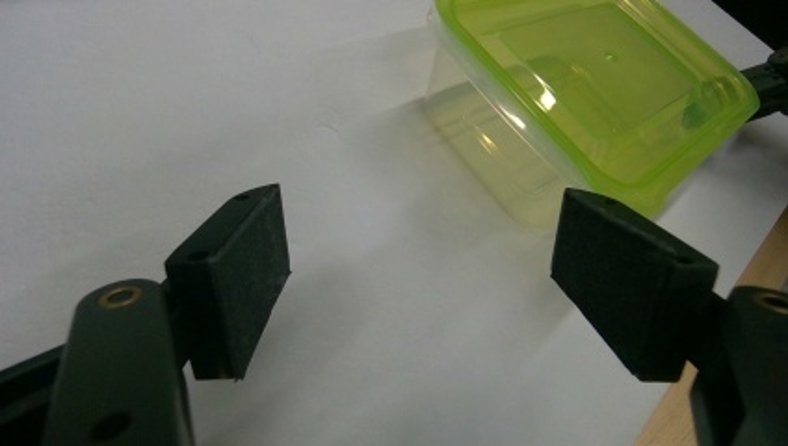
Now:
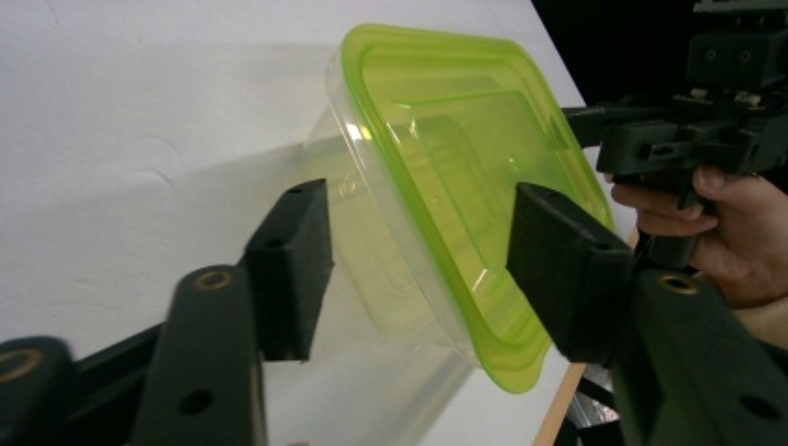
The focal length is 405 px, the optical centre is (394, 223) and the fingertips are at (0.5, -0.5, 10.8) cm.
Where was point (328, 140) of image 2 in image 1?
[443, 91]
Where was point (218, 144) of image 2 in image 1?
[363, 104]
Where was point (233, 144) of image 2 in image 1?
[373, 103]
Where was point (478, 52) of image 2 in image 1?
out of view
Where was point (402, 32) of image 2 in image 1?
out of view
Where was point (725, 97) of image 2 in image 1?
out of view
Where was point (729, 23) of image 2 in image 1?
out of view
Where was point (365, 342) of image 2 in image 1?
[504, 232]
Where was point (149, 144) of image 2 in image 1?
[319, 110]
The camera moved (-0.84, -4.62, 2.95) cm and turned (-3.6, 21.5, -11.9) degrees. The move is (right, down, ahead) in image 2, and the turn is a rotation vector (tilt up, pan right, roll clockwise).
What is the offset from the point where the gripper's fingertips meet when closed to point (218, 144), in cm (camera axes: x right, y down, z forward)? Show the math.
Match in image 1: (363, 104)
Lens distortion: small
Without the rotation = (363, 104) rotated by (3.6, -21.5, 11.9) degrees = (229, 41)
Parallax in y = 41 - 144 = -103 px
Pixels from centre = 41 - 223 = -182 px
Depth = (focal length · move down - pixels from centre · move ahead) / parallax = (405 · (-4.62) - (-182) · 2.95) / (-103) = (-1871.1 - (-536.9)) / (-103) = -1334.2 / (-103) = 13.0 cm
Right of the camera = (x - centre x) · depth / focal length = (218 - 394) · 13.0 / 405 = -5.6 cm
Down from the camera = (y - centre y) · depth / focal length = (144 - 223) · 13.0 / 405 = -2.5 cm
From the fingertips = (right, down, depth) - fingertips = (-5.6, -2.5, 13.0) - (0.5, -0.5, 10.8) = (-6.1, -2.0, 2.2) cm
Between the fingers? no
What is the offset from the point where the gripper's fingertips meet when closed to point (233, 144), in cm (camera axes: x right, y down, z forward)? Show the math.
Match in image 1: (373, 103)
Lens distortion: small
Without the rotation = (373, 103) rotated by (3.6, -21.5, 11.9) degrees = (241, 44)
Parallax in y = 44 - 144 = -100 px
Pixels from centre = 44 - 223 = -179 px
Depth = (focal length · move down - pixels from centre · move ahead) / parallax = (405 · (-4.62) - (-179) · 2.95) / (-100) = (-1871.1 - (-528.05)) / (-100) = -1343.05 / (-100) = 13.4 cm
Right of the camera = (x - centre x) · depth / focal length = (233 - 394) · 13.4 / 405 = -5.3 cm
Down from the camera = (y - centre y) · depth / focal length = (144 - 223) · 13.4 / 405 = -2.6 cm
From the fingertips = (right, down, depth) - fingertips = (-5.3, -2.6, 13.4) - (0.5, -0.5, 10.8) = (-5.8, -2.1, 2.6) cm
Between the fingers? no
